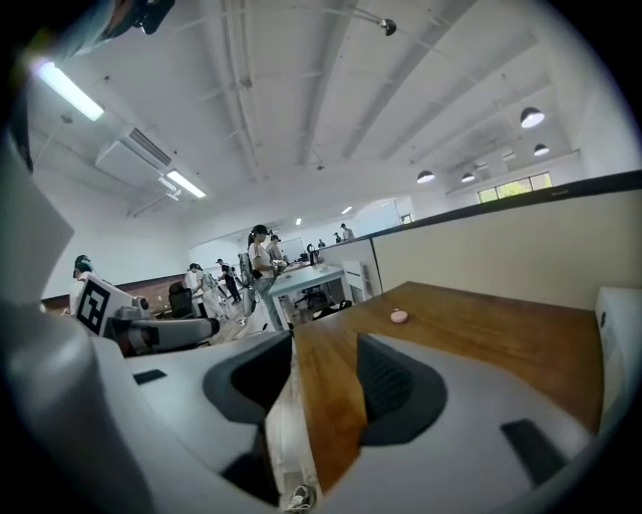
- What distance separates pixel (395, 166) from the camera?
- About 15.3 feet.
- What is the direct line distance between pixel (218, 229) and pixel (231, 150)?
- That's roughly 7.1 feet.
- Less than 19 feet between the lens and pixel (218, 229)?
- Yes
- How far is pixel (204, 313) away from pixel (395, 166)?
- Somewhere around 24.6 feet.
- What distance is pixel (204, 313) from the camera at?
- Close to 10.2 feet.
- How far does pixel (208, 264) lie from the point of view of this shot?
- It's 13.0 feet away.
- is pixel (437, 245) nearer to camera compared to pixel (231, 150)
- Yes
